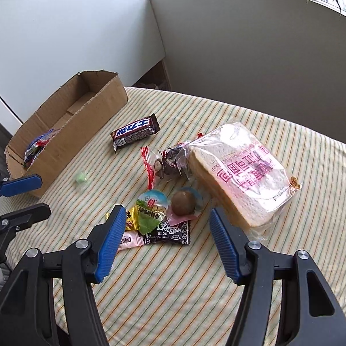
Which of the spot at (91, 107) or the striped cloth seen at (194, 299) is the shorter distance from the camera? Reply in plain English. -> Checking the spot at (91, 107) against the striped cloth seen at (194, 299), the one with less depth is the striped cloth seen at (194, 299).
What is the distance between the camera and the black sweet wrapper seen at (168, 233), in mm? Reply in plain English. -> Measured from the camera, the black sweet wrapper seen at (168, 233) is 177 millimeters away.
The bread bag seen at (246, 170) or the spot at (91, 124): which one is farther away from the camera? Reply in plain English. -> Seen from the camera, of the bread bag seen at (246, 170) and the spot at (91, 124) the further one is the spot at (91, 124).
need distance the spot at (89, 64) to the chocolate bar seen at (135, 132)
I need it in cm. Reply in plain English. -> The spot at (89, 64) and the chocolate bar seen at (135, 132) sit about 35.1 centimeters from each other.
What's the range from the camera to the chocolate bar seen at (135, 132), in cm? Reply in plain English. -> The chocolate bar seen at (135, 132) has a depth from the camera of 24.2 centimeters.
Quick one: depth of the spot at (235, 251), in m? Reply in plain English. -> From where the picture was taken, the spot at (235, 251) is about 0.071 meters away.
